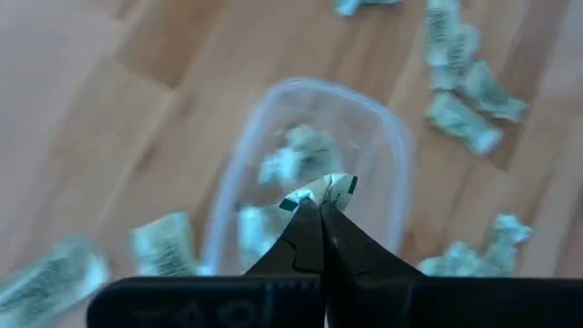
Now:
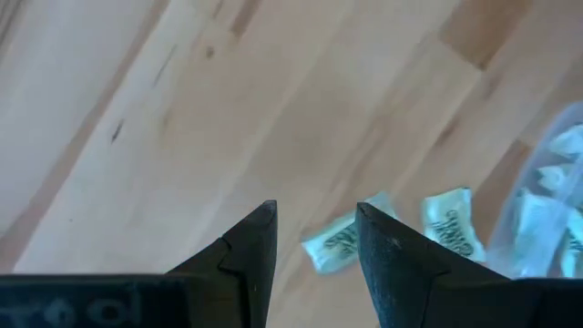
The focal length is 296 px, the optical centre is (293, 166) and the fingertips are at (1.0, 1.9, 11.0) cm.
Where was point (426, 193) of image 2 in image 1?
[133, 225]
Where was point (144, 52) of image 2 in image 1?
out of view
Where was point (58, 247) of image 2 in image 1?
out of view
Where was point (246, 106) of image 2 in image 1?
out of view
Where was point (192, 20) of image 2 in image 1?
out of view
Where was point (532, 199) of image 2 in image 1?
[251, 212]
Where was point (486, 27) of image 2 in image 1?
[171, 49]
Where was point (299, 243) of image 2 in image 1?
out of view
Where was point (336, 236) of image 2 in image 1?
[14, 297]
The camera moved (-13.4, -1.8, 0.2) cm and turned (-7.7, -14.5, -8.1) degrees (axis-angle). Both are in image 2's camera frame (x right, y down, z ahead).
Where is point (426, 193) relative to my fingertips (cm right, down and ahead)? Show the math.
Same point in image 1: (133, 225)
Lens distortion: small
Without the rotation = (133, 225) rotated by (7.7, 14.5, 8.1) degrees = (218, 165)
Shift in x = 218 - 426 = -208 px
Pixels from centre = 218 - 293 = -75 px
Depth = (focal length * move right - pixels from centre * move ahead) / shift = (296 * (-13.4) - (-75) * 0.2) / (-208) = (-3966.4 - (-15)) / (-208) = -3951.4 / (-208) = 19.0 cm
Right of the camera = (x - centre x) * depth / focal length = (426 - 293) * 19.0 / 296 = 8.5 cm
Down from the camera = (y - centre y) * depth / focal length = (193 - 166) * 19.0 / 296 = 1.7 cm
From the fingertips = (right, down, depth) - fingertips = (8.5, 1.7, 19.0) - (1.0, 1.9, 11.0) = (7.5, -0.2, 8.0) cm
Would the fingertips close on that exact spot? no
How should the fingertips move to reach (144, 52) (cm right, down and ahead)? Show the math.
Same point in image 1: out of view, so can't triangulate
Estimated depth ~ 17.0 cm
Right of the camera ~ -8.7 cm
Down from the camera ~ -6.6 cm
From the fingertips = (right, down, depth) - fingertips = (-8.7, -6.6, 17.0) - (1.0, 1.9, 11.0) = (-9.7, -8.5, 6.0) cm
Would the fingertips close on that exact spot? no
